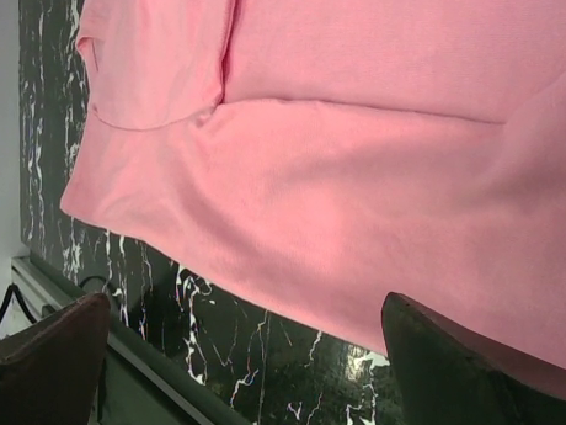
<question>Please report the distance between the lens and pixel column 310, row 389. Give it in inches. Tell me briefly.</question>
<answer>The distance from the camera to pixel column 310, row 389 is 9.9 inches.</answer>
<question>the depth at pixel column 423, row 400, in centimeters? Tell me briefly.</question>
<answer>From the lens, pixel column 423, row 400 is about 11.6 centimeters away.</answer>
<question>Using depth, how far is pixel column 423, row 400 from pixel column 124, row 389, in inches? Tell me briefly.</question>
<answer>As the crow flies, pixel column 423, row 400 to pixel column 124, row 389 is 15.0 inches.</answer>
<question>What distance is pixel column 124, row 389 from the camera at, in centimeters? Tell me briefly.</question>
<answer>Pixel column 124, row 389 appears at a camera distance of 43.0 centimeters.</answer>
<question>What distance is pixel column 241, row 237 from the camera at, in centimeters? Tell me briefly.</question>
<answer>From where the picture was taken, pixel column 241, row 237 is about 28.7 centimeters away.</answer>
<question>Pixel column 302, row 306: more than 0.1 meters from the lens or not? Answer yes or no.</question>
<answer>Yes</answer>
